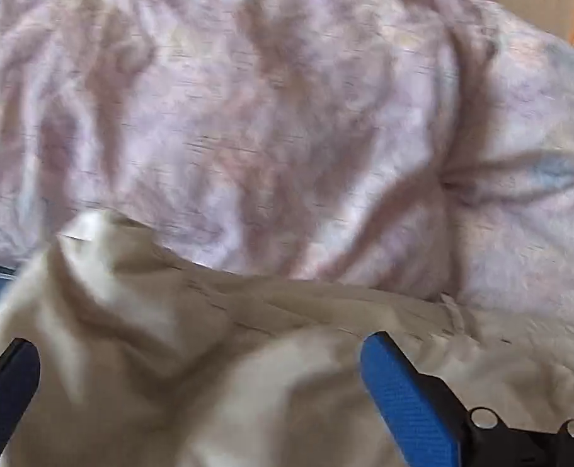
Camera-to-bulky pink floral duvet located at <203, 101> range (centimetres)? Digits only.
23.6
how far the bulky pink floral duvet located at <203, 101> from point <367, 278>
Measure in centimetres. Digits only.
16.4
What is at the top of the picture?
Pale pink patterned bedding
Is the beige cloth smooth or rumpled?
Rumpled
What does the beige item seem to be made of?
It seems to be made of soft fabric.
